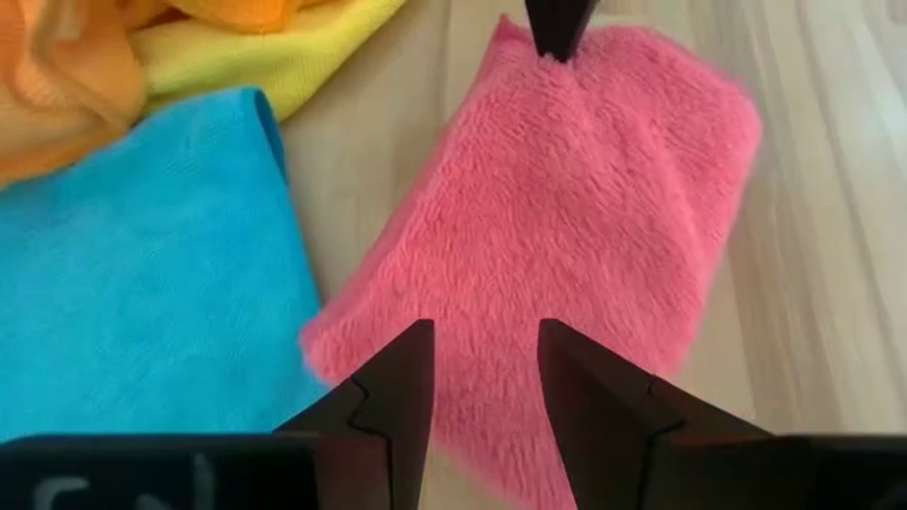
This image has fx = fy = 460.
How much should the hand move in the plane perpendicular to the gripper's axis to point right at the small pink microfiber towel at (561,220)? Use a full sentence.
Answer: In the wrist camera view, aligning the jaws with the small pink microfiber towel takes a move of 2 centimeters to the right and 2 centimeters up.
How far must the end effector move forward until its tips are level with the small pink microfiber towel? Use a full sentence.
Answer: The axial distance from the jaws to the small pink microfiber towel is 3 centimeters.
